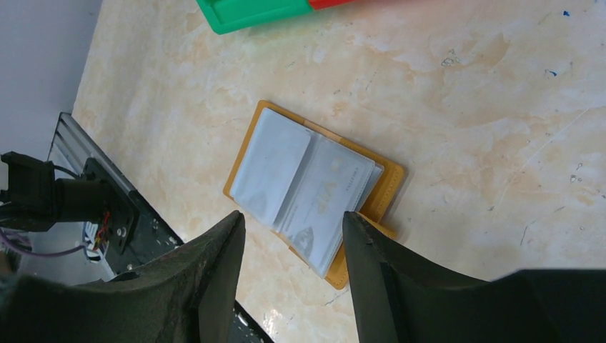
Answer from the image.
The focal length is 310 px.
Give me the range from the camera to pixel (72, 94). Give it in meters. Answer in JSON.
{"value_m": 0.646}
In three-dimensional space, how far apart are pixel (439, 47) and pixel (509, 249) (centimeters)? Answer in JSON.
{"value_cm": 13.9}
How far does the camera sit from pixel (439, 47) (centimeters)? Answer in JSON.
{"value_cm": 21.3}
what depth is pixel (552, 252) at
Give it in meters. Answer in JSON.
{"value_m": 0.168}
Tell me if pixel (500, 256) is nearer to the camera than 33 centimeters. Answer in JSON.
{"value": true}
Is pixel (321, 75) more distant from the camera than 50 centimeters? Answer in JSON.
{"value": false}
